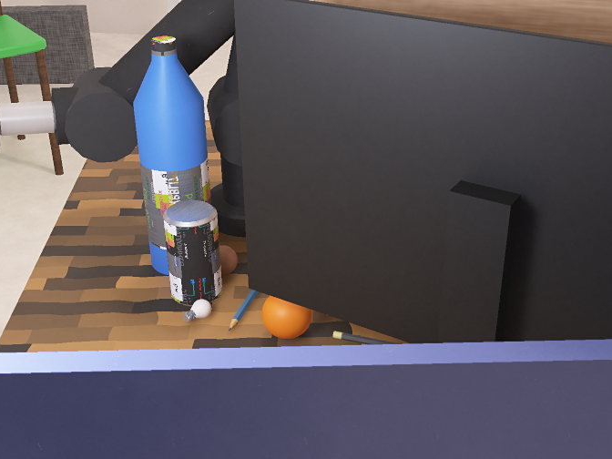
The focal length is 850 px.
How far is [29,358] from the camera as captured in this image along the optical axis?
518mm

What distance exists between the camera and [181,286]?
106.9cm

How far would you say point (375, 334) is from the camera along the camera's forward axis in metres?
1.029

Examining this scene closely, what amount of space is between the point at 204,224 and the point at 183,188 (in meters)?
0.081

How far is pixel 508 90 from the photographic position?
699 mm

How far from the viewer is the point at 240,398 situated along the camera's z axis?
519mm

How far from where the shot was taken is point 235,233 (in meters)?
1.237

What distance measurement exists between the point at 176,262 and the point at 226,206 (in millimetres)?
214

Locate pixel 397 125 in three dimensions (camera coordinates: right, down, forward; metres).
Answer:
(0.082, -0.094, 0.769)

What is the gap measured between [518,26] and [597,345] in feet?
1.554

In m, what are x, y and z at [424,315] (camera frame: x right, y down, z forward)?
(0.117, 0.085, 0.845)

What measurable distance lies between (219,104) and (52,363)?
708 mm

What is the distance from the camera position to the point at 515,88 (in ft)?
2.280

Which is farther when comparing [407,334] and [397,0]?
[397,0]

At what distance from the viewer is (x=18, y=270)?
7.698 ft
